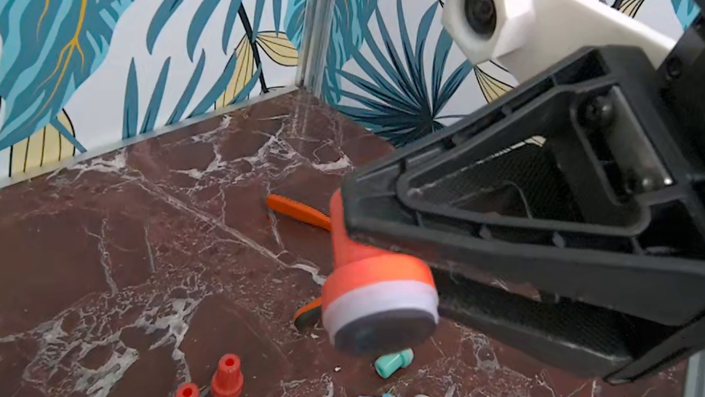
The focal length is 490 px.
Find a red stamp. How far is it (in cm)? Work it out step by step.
Position in the image: (380, 291)
Edges: (333, 271), (435, 284)
Span in the image = sqrt((435 - 333)^2 + (284 - 271)^2) = 103 px
Real span ≈ 2.2 cm
Depth = focal length * real span / span in the image = 490 * 2.2 / 103 = 10.5 cm
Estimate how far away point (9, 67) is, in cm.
54.3
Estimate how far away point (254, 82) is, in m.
0.876
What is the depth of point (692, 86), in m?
0.114
